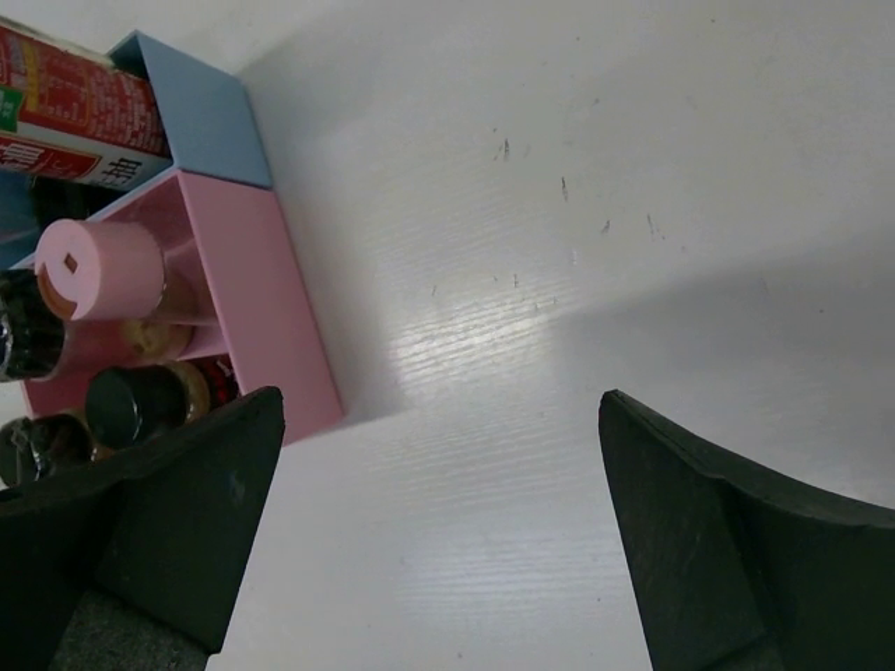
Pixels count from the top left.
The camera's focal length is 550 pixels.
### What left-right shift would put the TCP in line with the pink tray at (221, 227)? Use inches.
4.7 in left

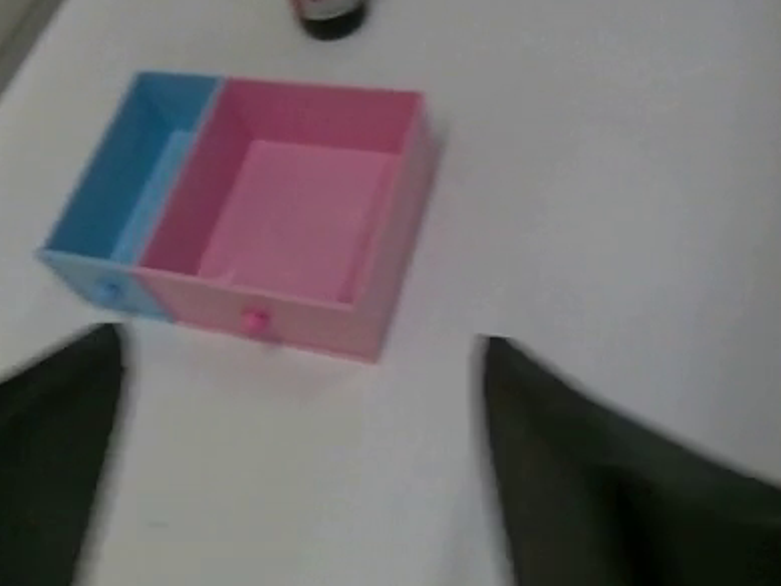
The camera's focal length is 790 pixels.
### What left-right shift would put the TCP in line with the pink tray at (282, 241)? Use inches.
1.2 in left

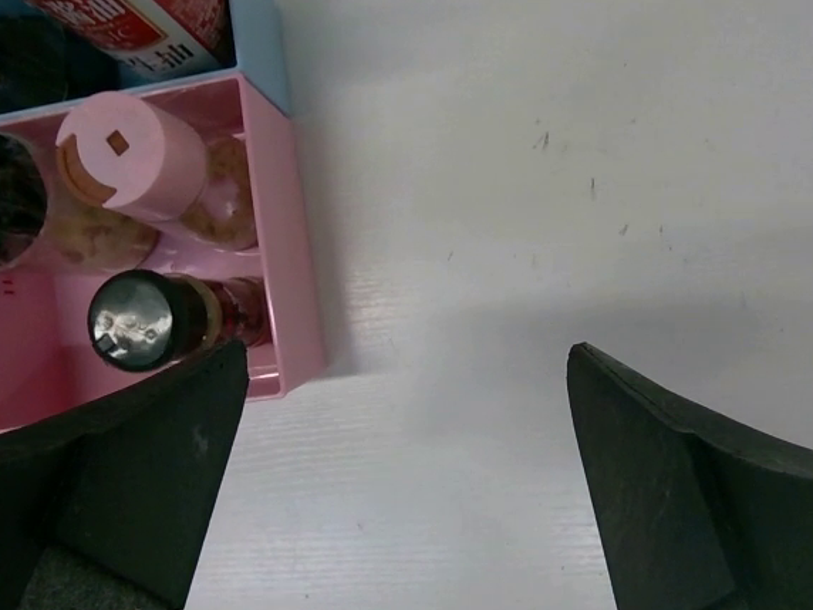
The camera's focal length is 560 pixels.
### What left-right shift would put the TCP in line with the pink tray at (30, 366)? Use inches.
8.5 in left

